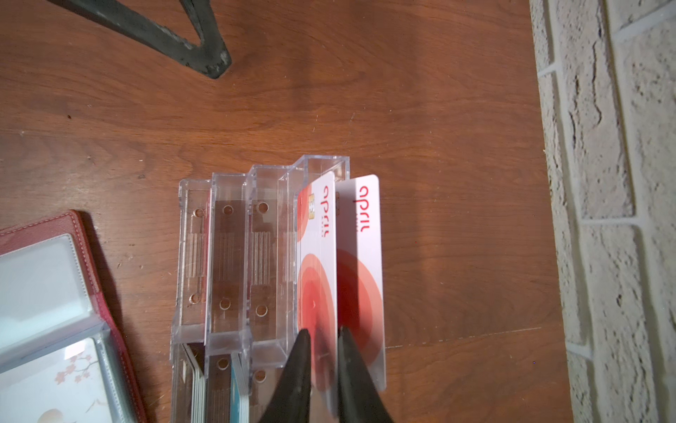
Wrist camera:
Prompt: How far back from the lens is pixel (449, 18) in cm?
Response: 28.2 cm

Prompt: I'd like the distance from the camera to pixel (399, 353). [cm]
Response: 22.1 cm

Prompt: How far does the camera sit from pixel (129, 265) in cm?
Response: 17.6 cm

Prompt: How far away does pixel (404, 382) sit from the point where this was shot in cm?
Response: 22.0 cm

